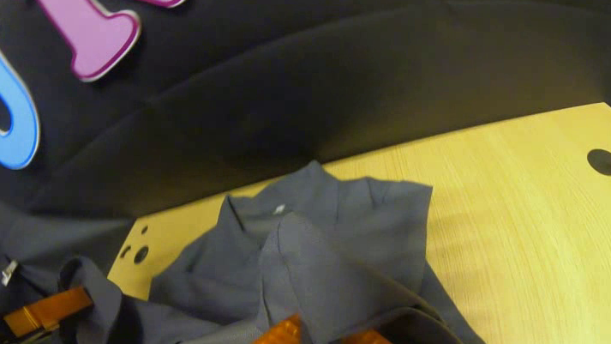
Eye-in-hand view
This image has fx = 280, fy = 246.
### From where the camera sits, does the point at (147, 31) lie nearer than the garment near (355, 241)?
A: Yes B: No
A: Yes

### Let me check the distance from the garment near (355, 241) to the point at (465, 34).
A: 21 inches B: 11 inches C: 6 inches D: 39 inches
B: 11 inches

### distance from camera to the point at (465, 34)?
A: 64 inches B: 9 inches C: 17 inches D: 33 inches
B: 9 inches

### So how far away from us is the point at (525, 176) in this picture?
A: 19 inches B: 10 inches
B: 10 inches

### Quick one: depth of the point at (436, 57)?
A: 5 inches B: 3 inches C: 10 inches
C: 10 inches

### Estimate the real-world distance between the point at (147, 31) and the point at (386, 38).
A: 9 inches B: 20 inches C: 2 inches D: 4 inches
A: 9 inches

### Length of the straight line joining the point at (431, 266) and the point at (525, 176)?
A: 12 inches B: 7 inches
B: 7 inches

